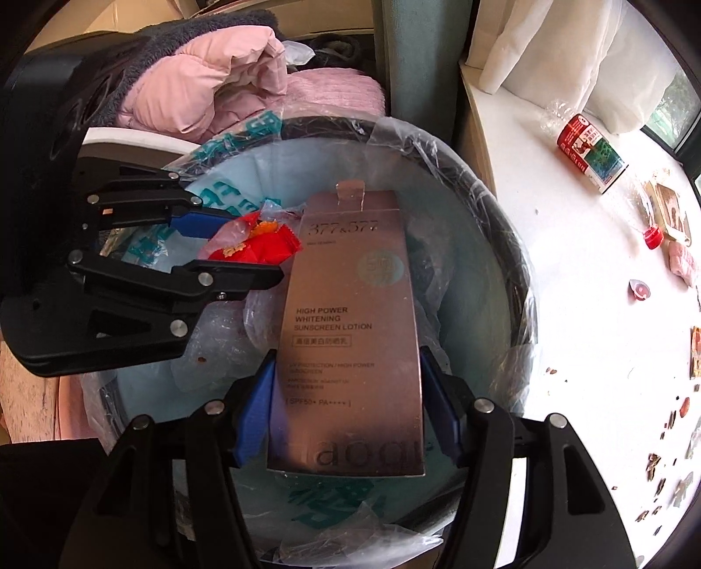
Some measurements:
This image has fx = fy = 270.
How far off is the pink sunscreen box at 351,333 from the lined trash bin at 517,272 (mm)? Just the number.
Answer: 76
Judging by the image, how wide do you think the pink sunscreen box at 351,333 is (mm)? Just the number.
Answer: 57
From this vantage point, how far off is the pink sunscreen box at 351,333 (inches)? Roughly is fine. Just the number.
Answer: 4
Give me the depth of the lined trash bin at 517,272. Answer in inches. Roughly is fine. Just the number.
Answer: 4
